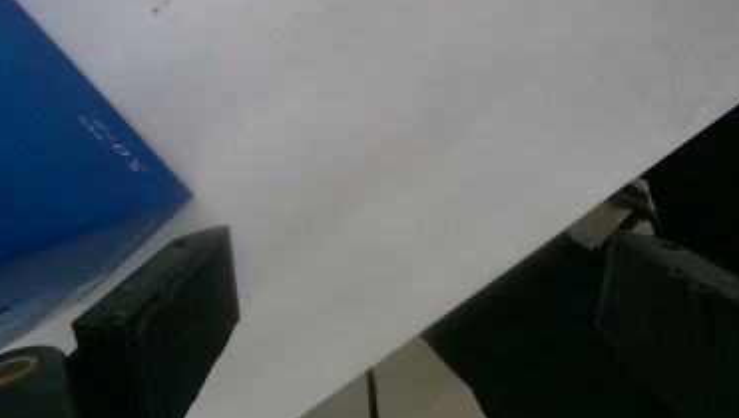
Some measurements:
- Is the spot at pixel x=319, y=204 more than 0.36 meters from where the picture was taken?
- no
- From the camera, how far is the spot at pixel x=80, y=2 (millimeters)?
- roughly 222 millimeters
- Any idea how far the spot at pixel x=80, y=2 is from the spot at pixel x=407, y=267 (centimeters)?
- roughly 21.9 centimeters
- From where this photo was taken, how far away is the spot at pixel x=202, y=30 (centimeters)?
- roughly 22.3 centimeters
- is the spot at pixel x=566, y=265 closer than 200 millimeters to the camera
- no
